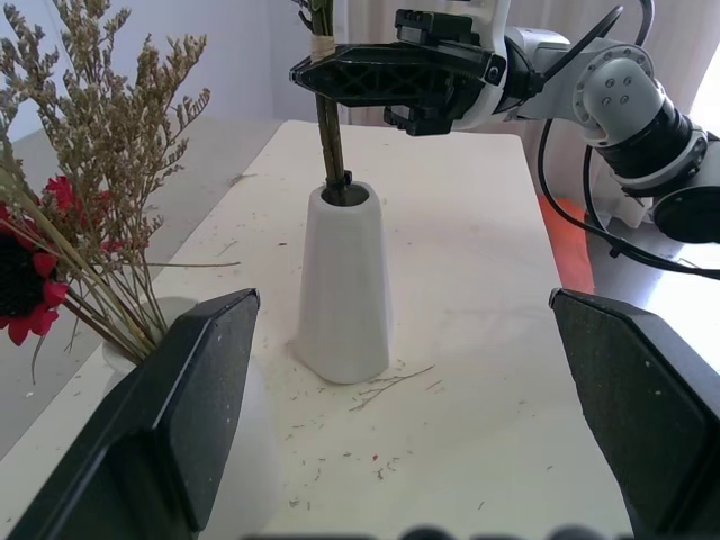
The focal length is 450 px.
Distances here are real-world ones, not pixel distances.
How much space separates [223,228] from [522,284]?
326 mm

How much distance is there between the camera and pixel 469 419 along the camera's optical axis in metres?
0.312

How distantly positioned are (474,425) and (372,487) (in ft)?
0.273

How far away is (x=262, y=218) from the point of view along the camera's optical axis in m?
0.519

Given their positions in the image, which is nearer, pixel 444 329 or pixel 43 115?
pixel 43 115

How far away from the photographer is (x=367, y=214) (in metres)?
0.260

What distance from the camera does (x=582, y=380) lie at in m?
0.090

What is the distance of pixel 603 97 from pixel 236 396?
1.005ft

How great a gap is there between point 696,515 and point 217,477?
0.240 ft

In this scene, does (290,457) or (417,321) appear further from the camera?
(417,321)

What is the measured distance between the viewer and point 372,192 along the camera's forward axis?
0.875 feet

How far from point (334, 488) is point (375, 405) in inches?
2.59

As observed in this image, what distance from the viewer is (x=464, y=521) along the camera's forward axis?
259mm

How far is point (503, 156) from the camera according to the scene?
656 mm

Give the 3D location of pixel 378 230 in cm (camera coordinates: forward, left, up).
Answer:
(27.3, -1.1, 2.7)

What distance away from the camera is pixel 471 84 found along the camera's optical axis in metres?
0.248

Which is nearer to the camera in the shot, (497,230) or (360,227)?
(360,227)

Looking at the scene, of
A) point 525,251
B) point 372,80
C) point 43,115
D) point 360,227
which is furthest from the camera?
point 525,251

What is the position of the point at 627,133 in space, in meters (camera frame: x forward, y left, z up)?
(0.300, -0.183, 0.097)

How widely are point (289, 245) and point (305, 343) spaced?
174 millimetres

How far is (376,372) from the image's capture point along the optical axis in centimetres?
33.5

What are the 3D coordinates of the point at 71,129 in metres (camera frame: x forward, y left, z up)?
(0.137, 0.091, 0.045)

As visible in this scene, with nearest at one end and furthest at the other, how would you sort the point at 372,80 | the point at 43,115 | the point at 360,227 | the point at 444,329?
the point at 43,115 < the point at 372,80 < the point at 360,227 < the point at 444,329
